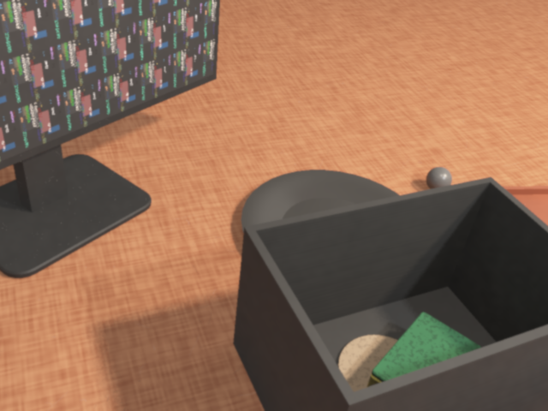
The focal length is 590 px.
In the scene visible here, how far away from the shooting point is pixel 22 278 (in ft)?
2.29

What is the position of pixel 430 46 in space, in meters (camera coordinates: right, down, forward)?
(0.373, -0.379, 1.404)

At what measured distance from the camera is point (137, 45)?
77.3cm

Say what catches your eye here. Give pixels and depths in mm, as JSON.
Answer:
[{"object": "ball", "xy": [438, 177], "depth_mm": 901}, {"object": "monitor", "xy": [43, 100], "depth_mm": 697}]

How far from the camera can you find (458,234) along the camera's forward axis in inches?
27.24

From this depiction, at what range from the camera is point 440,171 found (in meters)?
0.90

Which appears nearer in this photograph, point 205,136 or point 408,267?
point 408,267

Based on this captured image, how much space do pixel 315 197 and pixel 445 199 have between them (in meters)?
0.27

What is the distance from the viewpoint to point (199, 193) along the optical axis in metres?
0.86

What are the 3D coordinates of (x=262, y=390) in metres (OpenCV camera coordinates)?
(-0.011, 0.183, 0.586)

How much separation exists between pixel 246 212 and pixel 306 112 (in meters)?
0.34

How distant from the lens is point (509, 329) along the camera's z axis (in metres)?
0.67

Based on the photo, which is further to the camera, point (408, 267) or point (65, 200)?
point (65, 200)

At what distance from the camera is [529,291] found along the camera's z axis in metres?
0.63

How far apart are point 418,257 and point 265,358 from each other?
0.23 meters

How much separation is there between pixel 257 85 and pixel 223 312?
0.59 metres

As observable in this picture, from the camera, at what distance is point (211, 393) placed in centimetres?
60.2

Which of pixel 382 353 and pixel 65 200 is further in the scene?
pixel 65 200
